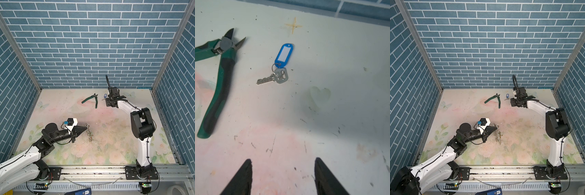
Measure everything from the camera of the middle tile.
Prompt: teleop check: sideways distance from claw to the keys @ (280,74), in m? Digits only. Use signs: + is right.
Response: +0.001

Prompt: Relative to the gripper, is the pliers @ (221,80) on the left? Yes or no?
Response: yes

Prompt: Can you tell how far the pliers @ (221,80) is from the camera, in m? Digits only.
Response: 0.182

